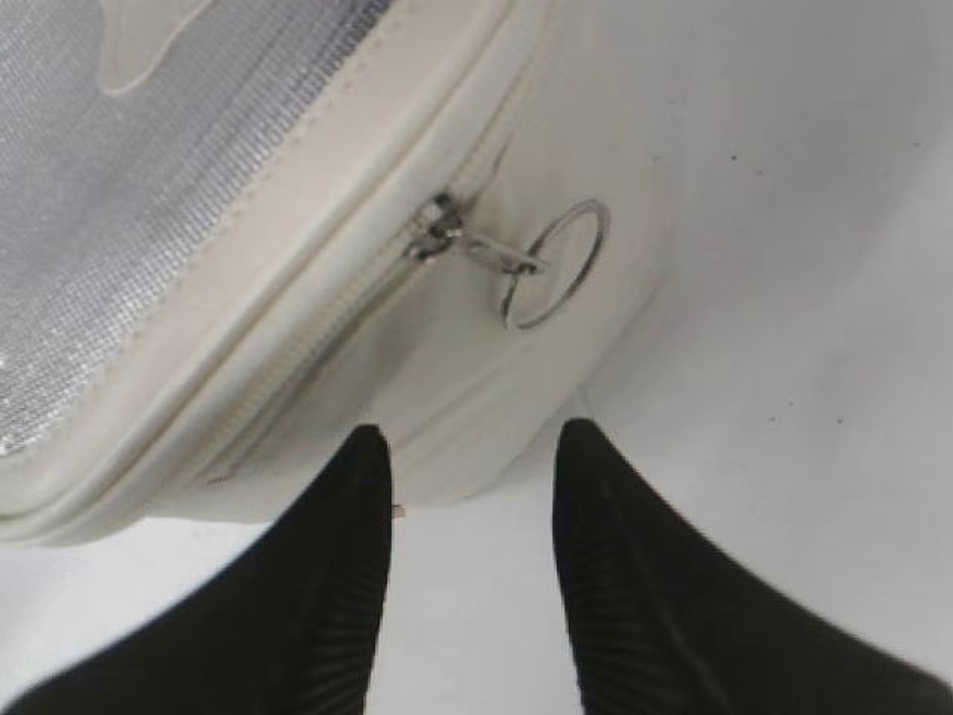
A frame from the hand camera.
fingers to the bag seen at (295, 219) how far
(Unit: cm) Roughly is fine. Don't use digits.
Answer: five centimetres
